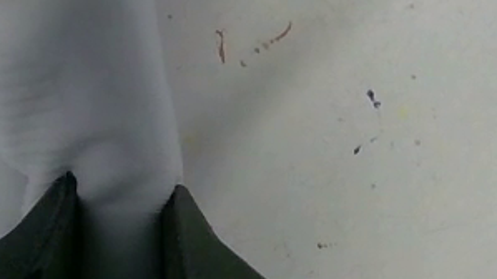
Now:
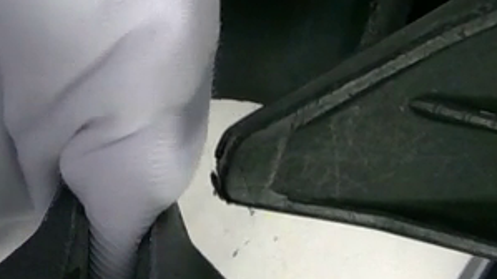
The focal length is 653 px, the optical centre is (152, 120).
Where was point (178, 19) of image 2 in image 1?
moved
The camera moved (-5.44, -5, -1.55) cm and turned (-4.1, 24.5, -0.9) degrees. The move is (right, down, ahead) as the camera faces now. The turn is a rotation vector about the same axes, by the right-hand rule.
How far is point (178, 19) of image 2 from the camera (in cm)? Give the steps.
Same point in image 1: it moved, so can't triangulate
Depth by eye ~ 12.0 cm
